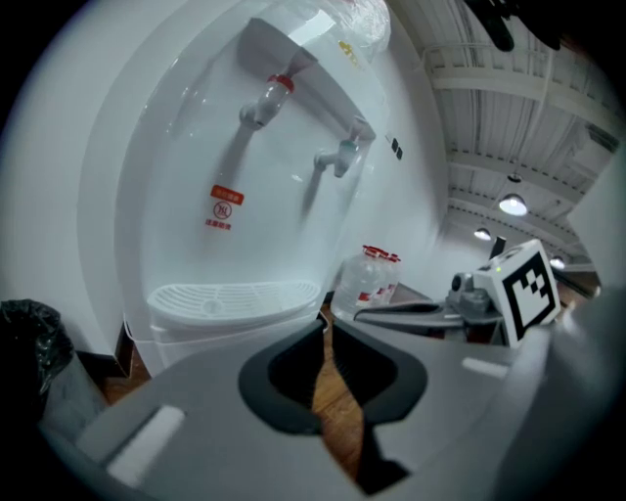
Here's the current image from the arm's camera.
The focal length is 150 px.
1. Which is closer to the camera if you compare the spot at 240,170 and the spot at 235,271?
the spot at 240,170
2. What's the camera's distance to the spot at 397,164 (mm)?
around 1066 millimeters
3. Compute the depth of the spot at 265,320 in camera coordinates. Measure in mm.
around 148 millimeters
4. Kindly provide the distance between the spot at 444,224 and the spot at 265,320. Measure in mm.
around 5205 millimeters
